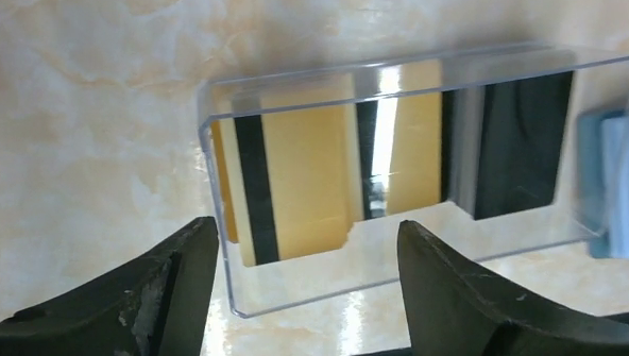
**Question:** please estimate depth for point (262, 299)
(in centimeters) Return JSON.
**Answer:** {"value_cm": 28}

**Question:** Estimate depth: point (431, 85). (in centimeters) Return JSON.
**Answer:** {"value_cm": 24}

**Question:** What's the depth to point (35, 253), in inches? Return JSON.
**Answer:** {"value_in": 9}

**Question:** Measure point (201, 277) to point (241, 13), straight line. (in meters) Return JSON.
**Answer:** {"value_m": 0.13}

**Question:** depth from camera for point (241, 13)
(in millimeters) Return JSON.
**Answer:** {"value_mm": 212}

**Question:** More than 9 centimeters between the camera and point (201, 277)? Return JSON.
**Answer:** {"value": true}

